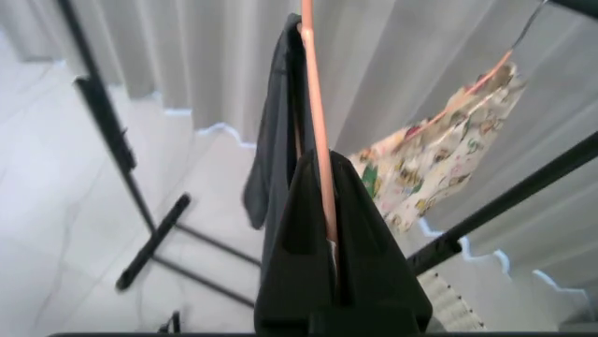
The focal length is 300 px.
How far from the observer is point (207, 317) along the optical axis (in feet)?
3.419

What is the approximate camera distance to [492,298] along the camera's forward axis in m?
1.350

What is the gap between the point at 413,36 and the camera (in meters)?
0.833

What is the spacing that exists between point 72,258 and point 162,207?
1.126 feet

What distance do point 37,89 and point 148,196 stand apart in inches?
32.09

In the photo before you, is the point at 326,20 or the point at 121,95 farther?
the point at 121,95

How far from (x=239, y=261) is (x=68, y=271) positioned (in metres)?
0.589

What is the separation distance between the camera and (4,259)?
100.4cm

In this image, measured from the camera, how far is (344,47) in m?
0.948

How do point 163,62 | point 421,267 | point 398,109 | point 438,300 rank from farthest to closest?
point 163,62 → point 398,109 → point 438,300 → point 421,267

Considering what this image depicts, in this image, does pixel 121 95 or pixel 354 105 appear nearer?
pixel 354 105

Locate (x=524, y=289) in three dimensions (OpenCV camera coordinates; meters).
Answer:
(1.082, 0.573, 1.405)

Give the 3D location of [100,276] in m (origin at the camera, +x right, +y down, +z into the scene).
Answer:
(-0.692, 0.377, 1.039)

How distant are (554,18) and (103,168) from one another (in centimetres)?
158.0

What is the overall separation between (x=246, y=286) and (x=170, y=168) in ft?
2.040

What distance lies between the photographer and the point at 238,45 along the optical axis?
1131 mm

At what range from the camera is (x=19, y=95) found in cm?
137.2

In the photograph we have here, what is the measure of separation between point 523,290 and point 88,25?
2294mm

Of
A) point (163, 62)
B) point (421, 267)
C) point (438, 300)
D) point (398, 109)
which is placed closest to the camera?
point (421, 267)

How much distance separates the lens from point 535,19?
0.692 m

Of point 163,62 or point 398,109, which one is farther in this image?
point 163,62

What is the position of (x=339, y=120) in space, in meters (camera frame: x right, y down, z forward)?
(0.162, -0.187, 1.152)

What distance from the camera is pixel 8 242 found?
1035mm
